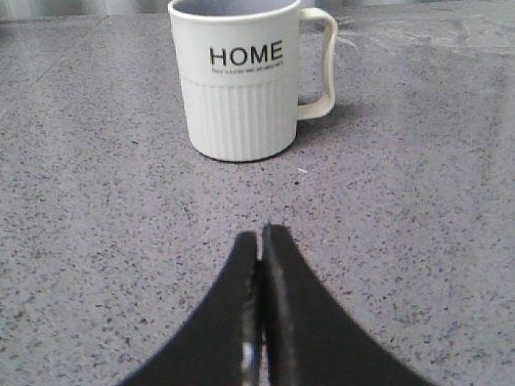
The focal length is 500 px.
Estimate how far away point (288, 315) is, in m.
0.078
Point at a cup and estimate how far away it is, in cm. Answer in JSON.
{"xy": [234, 33], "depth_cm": 26.8}
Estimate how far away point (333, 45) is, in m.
0.327
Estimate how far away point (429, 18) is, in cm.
59.0
